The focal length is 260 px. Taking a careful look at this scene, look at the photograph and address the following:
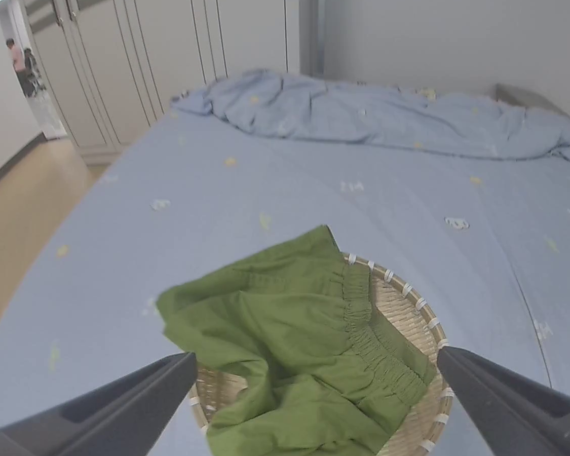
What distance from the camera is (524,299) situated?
12.66 inches

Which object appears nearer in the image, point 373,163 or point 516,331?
point 516,331

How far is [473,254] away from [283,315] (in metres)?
0.36

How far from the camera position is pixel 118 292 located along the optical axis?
1.308ft

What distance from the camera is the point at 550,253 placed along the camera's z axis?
371 millimetres

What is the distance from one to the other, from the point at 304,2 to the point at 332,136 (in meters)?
0.83

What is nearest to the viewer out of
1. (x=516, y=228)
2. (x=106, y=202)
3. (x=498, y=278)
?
(x=498, y=278)

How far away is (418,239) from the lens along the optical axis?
1.405ft

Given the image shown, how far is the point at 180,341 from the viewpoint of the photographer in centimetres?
22.7

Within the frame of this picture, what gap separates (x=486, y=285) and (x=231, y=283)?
394 mm

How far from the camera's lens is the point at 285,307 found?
0.28 metres

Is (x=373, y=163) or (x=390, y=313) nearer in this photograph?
(x=390, y=313)

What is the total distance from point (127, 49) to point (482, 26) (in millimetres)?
1932

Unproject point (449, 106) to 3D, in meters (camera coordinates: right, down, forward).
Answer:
(0.546, -0.415, 0.729)

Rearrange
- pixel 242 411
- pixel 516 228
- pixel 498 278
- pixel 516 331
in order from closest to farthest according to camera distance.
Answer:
pixel 242 411
pixel 516 331
pixel 498 278
pixel 516 228

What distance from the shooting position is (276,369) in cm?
26.9

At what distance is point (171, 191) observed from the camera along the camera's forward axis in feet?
1.88

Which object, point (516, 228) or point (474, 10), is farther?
point (474, 10)

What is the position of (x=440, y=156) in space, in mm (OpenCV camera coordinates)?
(412, -193, 612)

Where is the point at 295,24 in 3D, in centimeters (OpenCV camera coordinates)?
(2.4, -82.8, 90.0)

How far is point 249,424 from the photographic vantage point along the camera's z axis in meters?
0.19

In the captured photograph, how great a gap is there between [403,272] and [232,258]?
27.8cm

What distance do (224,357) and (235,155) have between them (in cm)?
53.1
